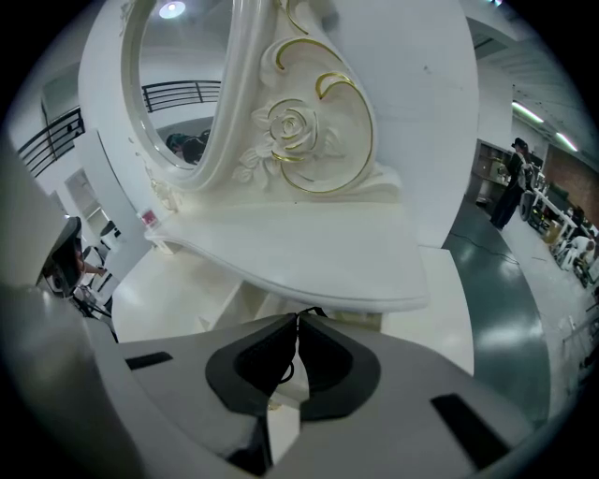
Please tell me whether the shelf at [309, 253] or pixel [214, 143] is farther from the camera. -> pixel [214, 143]
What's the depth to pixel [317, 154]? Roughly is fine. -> roughly 14 centimeters
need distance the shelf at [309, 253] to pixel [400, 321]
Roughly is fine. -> roughly 13 centimeters
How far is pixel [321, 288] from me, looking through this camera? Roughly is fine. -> roughly 10 centimeters
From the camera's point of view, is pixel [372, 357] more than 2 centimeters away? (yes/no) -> yes
